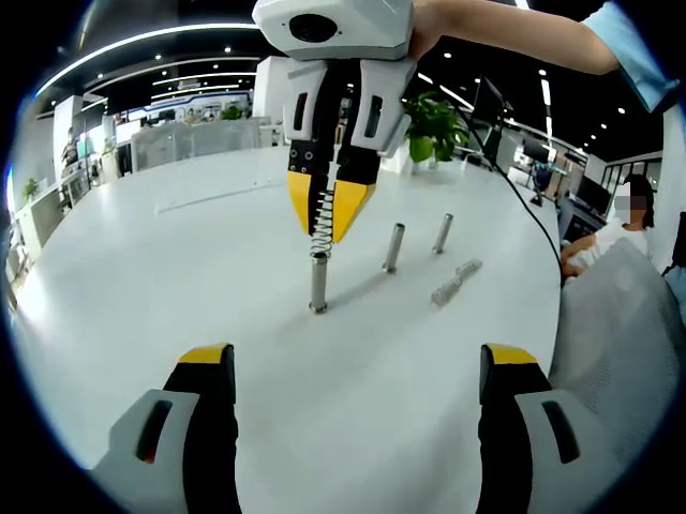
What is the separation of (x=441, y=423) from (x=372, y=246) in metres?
0.231

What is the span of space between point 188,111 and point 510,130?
8.758m

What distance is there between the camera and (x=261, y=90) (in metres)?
4.028

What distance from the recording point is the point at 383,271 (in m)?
0.264

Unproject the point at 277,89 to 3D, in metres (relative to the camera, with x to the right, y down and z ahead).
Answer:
(-1.725, -3.725, 4.067)

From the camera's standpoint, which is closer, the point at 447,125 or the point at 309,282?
the point at 309,282

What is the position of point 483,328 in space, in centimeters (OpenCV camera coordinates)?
(13.7, 8.1, 19.7)

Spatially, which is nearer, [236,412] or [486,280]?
[236,412]

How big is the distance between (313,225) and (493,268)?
283 millimetres

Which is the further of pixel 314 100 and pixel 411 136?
pixel 411 136

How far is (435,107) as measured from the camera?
552 millimetres

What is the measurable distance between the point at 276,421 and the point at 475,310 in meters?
0.222

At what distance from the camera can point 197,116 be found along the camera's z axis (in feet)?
14.152

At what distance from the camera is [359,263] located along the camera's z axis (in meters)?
0.272

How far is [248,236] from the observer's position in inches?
11.58

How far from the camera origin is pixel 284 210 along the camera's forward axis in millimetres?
376

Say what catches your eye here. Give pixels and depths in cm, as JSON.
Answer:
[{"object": "plant", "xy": [430, 119], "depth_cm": 54.5}]

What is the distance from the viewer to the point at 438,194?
1.914 feet
